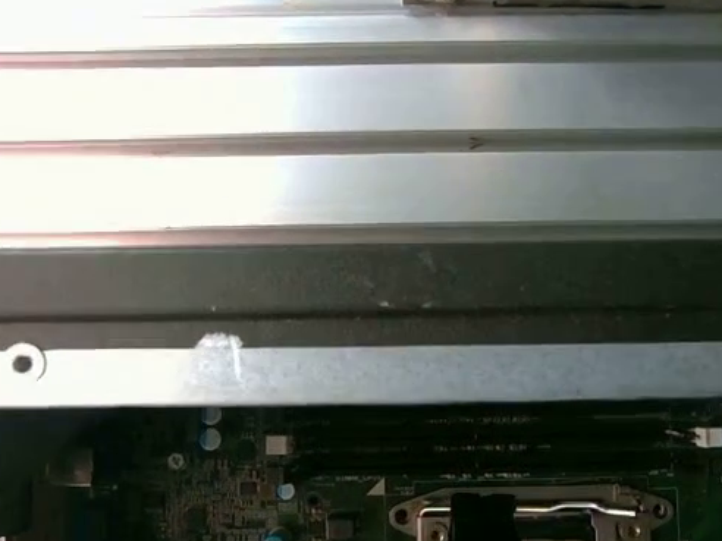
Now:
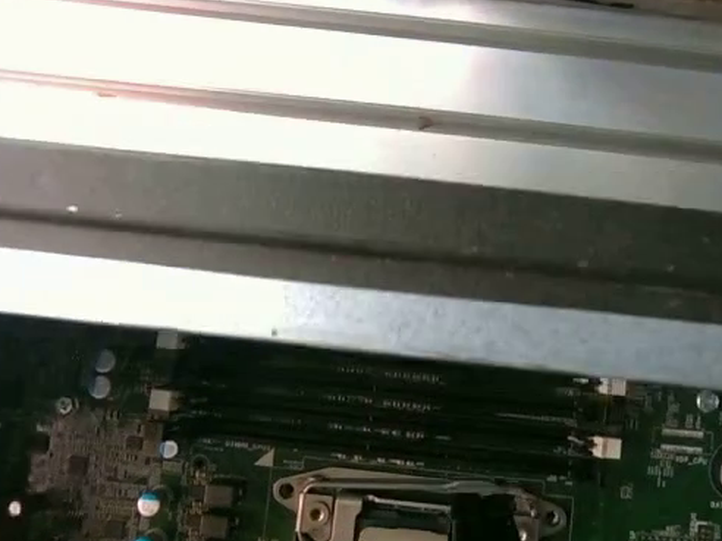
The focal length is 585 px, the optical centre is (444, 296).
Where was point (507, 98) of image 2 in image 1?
[553, 110]
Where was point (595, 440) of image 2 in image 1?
[696, 431]
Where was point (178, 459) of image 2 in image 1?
[294, 499]
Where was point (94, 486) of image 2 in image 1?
[215, 534]
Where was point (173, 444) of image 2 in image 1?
[290, 486]
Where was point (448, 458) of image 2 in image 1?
[552, 465]
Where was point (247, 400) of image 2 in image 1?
[352, 435]
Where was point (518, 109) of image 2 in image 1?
[565, 119]
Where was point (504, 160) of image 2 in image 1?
[558, 170]
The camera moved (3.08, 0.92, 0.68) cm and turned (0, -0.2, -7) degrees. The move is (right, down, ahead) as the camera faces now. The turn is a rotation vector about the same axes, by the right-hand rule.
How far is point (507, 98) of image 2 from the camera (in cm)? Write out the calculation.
In image 1: (553, 110)
Lens distortion: small
With the camera's turn undone = (553, 110) rotated by (0, 0.2, 7) degrees = (577, 125)
Disparity in x = 577 - 507 = 70 px
Pixels from centre = 577 - 444 = 133 px
Depth = (focal length * move right - pixels from centre * move ahead) / disparity = (585 * 3.08 - 133 * 0.68) / 70 = (1801.8 - 90.44) / 70 = 1711.36 / 70 = 24.4 cm
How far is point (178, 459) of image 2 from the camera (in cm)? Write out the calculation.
In image 1: (294, 499)
Lens distortion: small
With the camera's turn undone = (294, 499) rotated by (0, 0.2, 7) degrees = (273, 479)
Disparity in x = 273 - 178 = 95 px
Pixels from centre = 273 - 444 = -171 px
Depth = (focal length * move right - pixels from centre * move ahead) / disparity = (585 * 3.08 - (-171) * 0.68) / 95 = (1801.8 - (-116.28)) / 95 = 1918.08 / 95 = 20.2 cm
